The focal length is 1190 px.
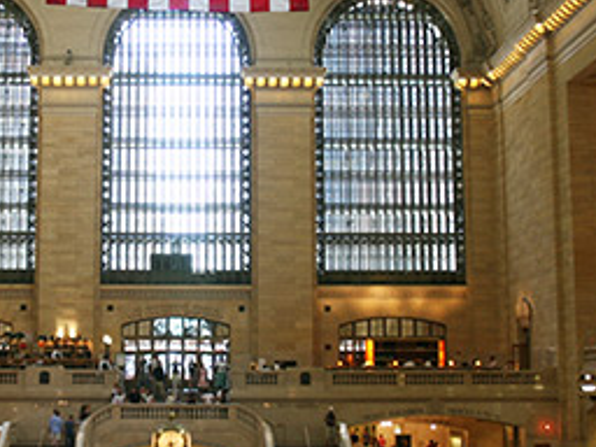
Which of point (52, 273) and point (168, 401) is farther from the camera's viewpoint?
point (52, 273)

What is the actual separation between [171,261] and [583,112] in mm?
15295

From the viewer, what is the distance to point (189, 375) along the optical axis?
39751mm

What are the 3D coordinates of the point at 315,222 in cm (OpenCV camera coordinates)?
(59, -4, 4236)

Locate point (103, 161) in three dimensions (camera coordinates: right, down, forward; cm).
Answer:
(-701, -222, 4226)

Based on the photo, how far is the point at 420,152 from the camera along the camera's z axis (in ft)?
143

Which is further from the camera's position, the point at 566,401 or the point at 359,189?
the point at 359,189

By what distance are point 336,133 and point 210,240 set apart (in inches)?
239

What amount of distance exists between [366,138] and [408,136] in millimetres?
1527

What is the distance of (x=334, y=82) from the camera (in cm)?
4374

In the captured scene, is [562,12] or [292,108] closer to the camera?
[562,12]

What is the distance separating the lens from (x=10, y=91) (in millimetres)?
42432

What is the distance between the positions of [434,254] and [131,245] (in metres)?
10.9

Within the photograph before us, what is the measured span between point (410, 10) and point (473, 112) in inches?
178

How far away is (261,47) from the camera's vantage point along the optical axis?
4267 centimetres

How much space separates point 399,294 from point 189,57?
1149cm

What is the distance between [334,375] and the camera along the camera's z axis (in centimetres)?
3452

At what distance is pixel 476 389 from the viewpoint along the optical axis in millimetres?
35164

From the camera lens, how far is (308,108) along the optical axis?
140ft

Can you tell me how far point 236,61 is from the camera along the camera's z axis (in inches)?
1717

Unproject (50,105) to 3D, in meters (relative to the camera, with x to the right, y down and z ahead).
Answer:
(-8.86, -4.20, 41.71)
